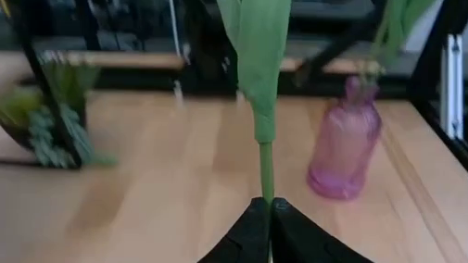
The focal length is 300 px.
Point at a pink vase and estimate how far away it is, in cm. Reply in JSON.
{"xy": [352, 123], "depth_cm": 29.6}
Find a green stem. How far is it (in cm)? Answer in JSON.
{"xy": [266, 148], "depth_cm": 11.4}
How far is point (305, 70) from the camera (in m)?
0.499
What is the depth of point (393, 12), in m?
0.206
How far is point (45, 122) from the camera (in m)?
0.348
